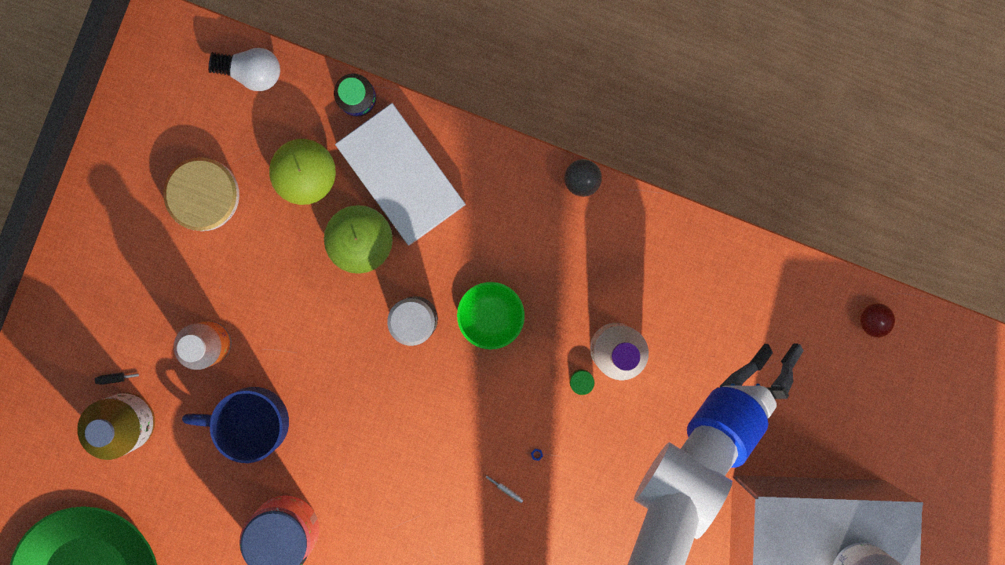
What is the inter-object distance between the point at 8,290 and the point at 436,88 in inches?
42.51

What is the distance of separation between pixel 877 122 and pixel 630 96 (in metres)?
0.387

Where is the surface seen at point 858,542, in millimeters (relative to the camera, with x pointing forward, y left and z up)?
(2444, -380, -278)

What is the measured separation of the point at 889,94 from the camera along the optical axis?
3558 millimetres

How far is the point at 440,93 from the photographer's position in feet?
11.673

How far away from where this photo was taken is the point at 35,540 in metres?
2.667

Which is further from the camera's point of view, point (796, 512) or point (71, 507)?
point (71, 507)

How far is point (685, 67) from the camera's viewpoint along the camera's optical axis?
3558 mm

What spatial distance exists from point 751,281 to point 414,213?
40.2cm

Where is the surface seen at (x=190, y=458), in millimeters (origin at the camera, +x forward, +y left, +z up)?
(2684, 366, -207)

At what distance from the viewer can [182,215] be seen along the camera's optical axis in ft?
8.680

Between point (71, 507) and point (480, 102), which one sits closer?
point (71, 507)

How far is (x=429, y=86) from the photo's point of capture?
355.8 cm

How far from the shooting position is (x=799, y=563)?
244.4 centimetres

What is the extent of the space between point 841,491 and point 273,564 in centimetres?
63.3

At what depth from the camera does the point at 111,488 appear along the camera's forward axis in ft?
8.806

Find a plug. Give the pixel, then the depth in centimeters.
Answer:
(506, 490), 267.6 centimeters

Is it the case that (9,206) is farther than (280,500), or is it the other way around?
(9,206)

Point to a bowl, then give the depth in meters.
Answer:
(491, 315), 2.678 meters
